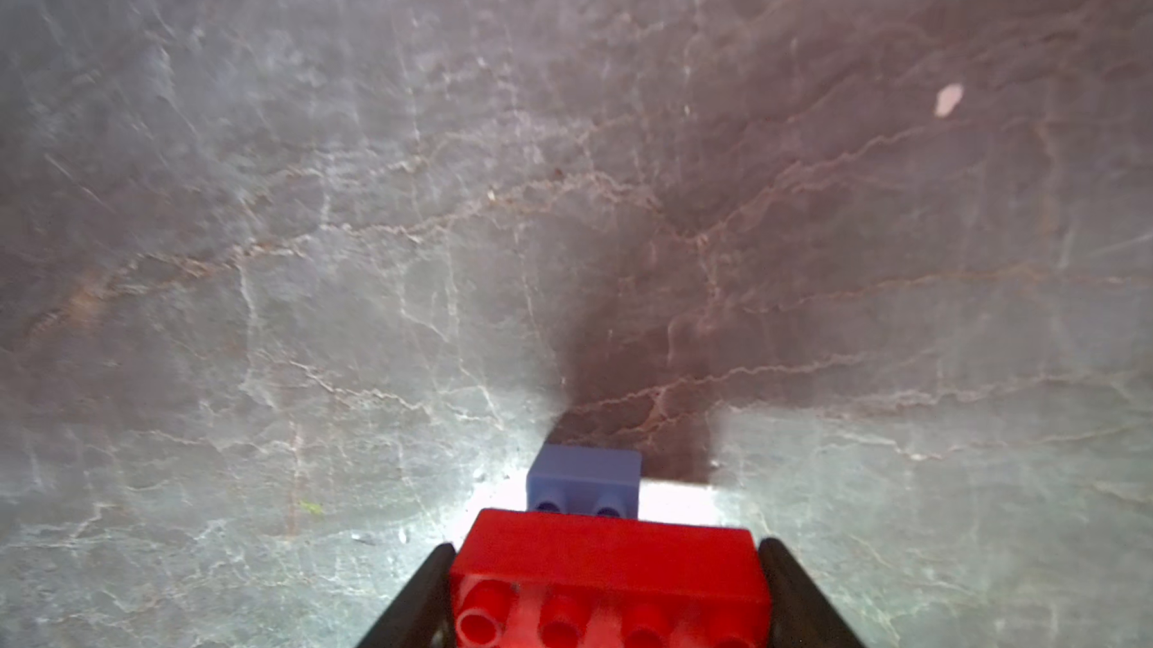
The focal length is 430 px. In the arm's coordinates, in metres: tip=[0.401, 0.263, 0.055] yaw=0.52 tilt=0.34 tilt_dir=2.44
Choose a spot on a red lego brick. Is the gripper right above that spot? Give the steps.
Red lego brick: pixel (610, 614)
Where the gripper would land: (612, 570)
Error right in the image ~ 0.001 m
Error up in the image ~ 0.000 m
Image right, in the arm's axes = (cos(yaw), sin(yaw)) = (cos(0.52), sin(0.52)) = (0.868, 0.497)
Image up, in the arm's axes = (-sin(yaw), cos(yaw)) = (-0.497, 0.868)
Move = error right * image right + error up * image up = 0.001 * (0.868, 0.497) + 0.000 * (-0.497, 0.868) = (0.001, 0.000) m
Target = tip + move = (0.401, 0.263) + (0.001, 0.000) = (0.402, 0.263) m
Length of the move = sqrt(0.001**2 + 0.000**2) = 0.001 m
Lined up (within 0.02 m)? 0.001 < 0.02, so yes
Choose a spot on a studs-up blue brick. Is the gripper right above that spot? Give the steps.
Studs-up blue brick: pixel (580, 481)
Where the gripper would land: (612, 570)
Error right in the image ~ -0.012 m
Error up in the image ~ 0.008 m
Image right, in the arm's axes = (cos(yaw), sin(yaw)) = (cos(0.52), sin(0.52)) = (0.868, 0.497)
Image up, in the arm's axes = (-sin(yaw), cos(yaw)) = (-0.497, 0.868)
Move = error right * image right + error up * image up = -0.012 * (0.868, 0.497) + 0.008 * (-0.497, 0.868) = (-0.014, 0.001) m
Target = tip + move = (0.401, 0.263) + (-0.014, 0.001) = (0.387, 0.264) m
Length of the move = sqrt((-0.014)**2 + 0.001**2) = 0.014 m
Lined up (within 0.02 m)? 0.014 < 0.02, so yes
